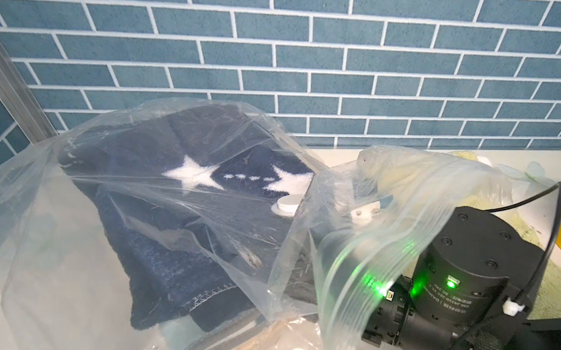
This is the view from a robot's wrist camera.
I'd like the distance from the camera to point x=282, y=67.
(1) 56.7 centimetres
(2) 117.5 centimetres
1
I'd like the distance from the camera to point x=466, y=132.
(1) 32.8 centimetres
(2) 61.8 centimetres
2
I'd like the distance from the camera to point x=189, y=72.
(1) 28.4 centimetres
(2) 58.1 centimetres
2
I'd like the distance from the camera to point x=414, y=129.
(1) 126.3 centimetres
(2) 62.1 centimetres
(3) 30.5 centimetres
2
